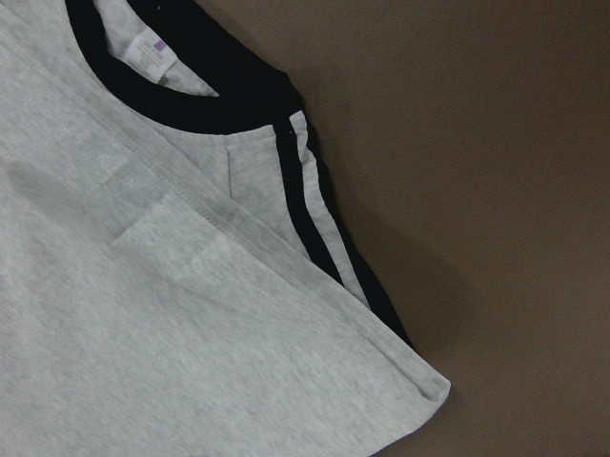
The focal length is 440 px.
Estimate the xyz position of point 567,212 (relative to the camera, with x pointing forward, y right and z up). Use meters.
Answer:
(0.215, 0.128, 0.007)

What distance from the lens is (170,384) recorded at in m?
0.289

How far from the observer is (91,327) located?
298 mm

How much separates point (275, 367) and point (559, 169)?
0.188 metres

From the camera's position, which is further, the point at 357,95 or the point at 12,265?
the point at 12,265

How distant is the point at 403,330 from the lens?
246mm

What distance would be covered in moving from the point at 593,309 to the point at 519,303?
0.112 ft

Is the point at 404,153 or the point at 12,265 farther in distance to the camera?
the point at 12,265

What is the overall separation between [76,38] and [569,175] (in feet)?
0.914

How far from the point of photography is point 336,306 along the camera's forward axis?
0.813ft

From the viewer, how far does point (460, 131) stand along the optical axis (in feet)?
0.724

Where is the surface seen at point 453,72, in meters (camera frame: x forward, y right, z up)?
(0.216, 0.072, 0.076)

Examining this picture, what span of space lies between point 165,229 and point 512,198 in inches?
7.54

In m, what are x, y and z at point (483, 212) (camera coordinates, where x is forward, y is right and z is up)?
(0.225, 0.091, 0.007)

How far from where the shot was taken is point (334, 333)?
0.252 meters

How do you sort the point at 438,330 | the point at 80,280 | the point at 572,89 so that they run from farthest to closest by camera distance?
the point at 80,280 → the point at 438,330 → the point at 572,89

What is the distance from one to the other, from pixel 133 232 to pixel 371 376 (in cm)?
16.4

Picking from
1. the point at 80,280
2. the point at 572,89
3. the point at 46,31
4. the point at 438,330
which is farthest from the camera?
the point at 80,280

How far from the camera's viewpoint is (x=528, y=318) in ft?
0.750

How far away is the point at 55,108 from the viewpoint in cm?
26.7

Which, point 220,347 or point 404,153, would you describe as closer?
point 404,153

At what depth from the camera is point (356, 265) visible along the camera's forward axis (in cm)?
24.5

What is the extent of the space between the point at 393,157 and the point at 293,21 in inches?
3.49
